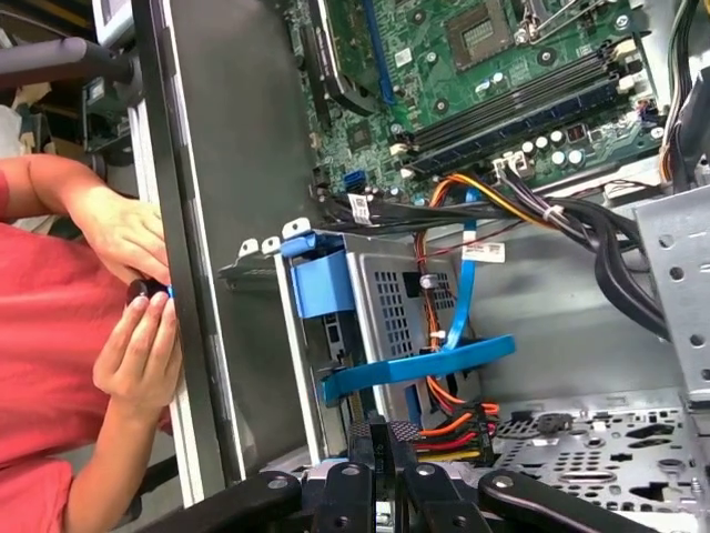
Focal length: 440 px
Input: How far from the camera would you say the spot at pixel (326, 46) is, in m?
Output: 0.297 m.
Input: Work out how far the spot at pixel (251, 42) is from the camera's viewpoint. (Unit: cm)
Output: 35.0 cm.
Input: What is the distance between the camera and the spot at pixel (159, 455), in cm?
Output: 101.8 cm.
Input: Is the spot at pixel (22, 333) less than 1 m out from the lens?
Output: Yes.
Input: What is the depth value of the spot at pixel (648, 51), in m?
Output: 0.261 m.
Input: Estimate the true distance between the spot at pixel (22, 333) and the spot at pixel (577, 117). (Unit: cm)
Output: 68.9 cm.
